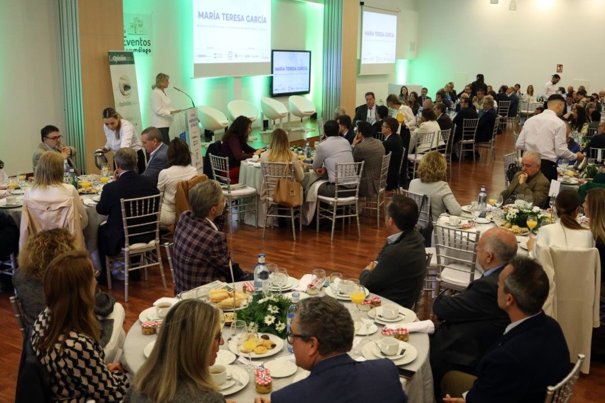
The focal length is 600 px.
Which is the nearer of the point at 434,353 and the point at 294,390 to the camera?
the point at 294,390

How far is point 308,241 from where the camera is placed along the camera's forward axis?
732 cm

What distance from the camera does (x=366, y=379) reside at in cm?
208

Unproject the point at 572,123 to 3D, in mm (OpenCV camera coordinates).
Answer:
(5007, -1448, 10845)

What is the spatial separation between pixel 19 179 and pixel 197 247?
356cm

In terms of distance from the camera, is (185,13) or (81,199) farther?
(185,13)

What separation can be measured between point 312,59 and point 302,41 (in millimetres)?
607

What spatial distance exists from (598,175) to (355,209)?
326 centimetres

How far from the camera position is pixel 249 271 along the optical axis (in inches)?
244

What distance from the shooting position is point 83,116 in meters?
8.77

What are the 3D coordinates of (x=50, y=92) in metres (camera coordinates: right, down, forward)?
(-3.51, -1.52, 8.79)

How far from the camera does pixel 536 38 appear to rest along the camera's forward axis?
1948 cm

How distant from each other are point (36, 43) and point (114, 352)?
670 cm

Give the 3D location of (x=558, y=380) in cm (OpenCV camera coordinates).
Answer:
(104, 72, 237)

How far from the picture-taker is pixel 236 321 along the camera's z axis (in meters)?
3.01

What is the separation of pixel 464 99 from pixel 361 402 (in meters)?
12.2

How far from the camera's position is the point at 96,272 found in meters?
5.88

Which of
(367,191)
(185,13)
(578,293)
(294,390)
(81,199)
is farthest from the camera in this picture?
(185,13)

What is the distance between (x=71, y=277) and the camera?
8.51ft

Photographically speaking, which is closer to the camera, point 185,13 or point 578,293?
point 578,293

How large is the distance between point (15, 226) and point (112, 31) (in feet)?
14.0

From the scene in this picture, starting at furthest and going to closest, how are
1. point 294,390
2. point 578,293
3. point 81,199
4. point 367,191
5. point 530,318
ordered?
point 367,191
point 81,199
point 578,293
point 530,318
point 294,390

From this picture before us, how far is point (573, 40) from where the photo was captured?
18938mm
